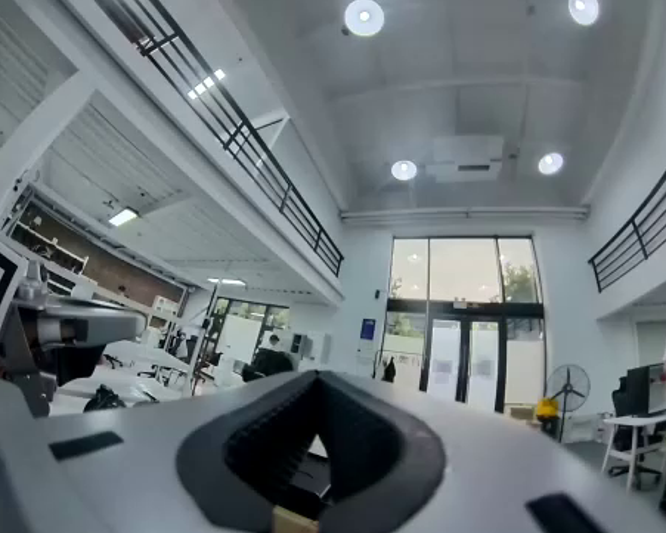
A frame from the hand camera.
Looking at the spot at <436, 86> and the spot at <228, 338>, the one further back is the spot at <228, 338>.
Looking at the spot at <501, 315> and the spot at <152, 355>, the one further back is the spot at <501, 315>.
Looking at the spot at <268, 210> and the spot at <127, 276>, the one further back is the spot at <127, 276>.
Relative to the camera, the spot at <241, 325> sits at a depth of 618 cm.
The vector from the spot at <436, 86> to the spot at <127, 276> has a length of 886 cm.
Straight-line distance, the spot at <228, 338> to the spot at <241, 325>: 62 cm.
